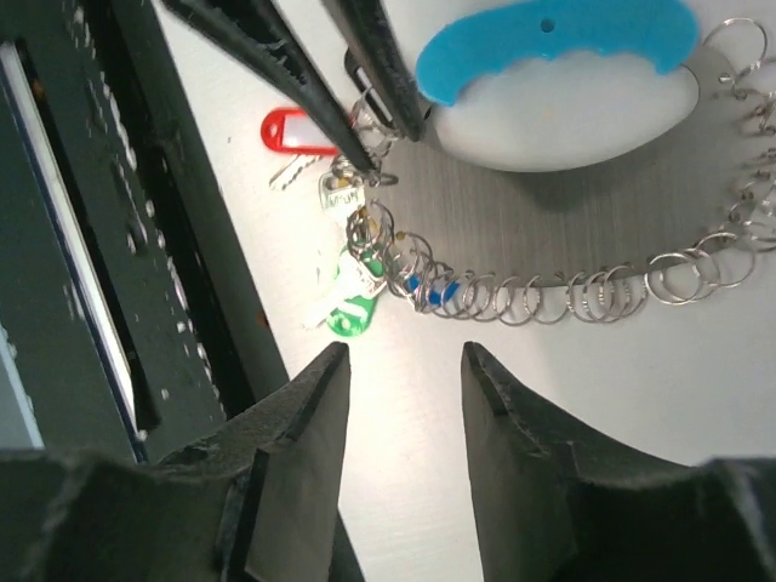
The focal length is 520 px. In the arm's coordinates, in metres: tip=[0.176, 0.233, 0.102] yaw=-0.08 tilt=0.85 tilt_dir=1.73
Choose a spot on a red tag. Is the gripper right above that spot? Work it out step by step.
Red tag: at (290, 132)
Going straight down, the gripper lands at: (459, 314)
Offset right in the picture ≈ -0.084 m
Offset up in the picture ≈ 0.089 m
Picture right, in the arm's axes = (cos(yaw), sin(yaw)) = (cos(-0.08), sin(-0.08)) = (0.997, -0.080)
Picture up, in the arm's axes = (-sin(yaw), cos(yaw)) = (0.080, 0.997)
Move = offset right × picture right + offset up × picture up = -0.084 × (0.997, -0.080) + 0.089 × (0.080, 0.997) = (-0.077, 0.095) m
Target = tip + move = (0.176, 0.233) + (-0.077, 0.095) = (0.099, 0.328) m
Length of the move = √((-0.077)² + 0.095²) = 0.122 m
Lined up (within 0.02 m)? 0.122 ≥ 0.02, so no
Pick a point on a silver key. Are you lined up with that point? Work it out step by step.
Silver key: at (301, 163)
Going straight down, the gripper lands at: (459, 314)
Offset right in the picture ≈ -0.079 m
Offset up in the picture ≈ 0.073 m
Picture right, in the arm's axes = (cos(yaw), sin(yaw)) = (cos(-0.08), sin(-0.08)) = (0.997, -0.080)
Picture up, in the arm's axes = (-sin(yaw), cos(yaw)) = (0.080, 0.997)
Move = offset right × picture right + offset up × picture up = -0.079 × (0.997, -0.080) + 0.073 × (0.080, 0.997) = (-0.073, 0.079) m
Target = tip + move = (0.176, 0.233) + (-0.073, 0.079) = (0.103, 0.312) m
Length of the move = √((-0.073)² + 0.079²) = 0.108 m
Lined up (within 0.02 m)? 0.108 ≥ 0.02, so no
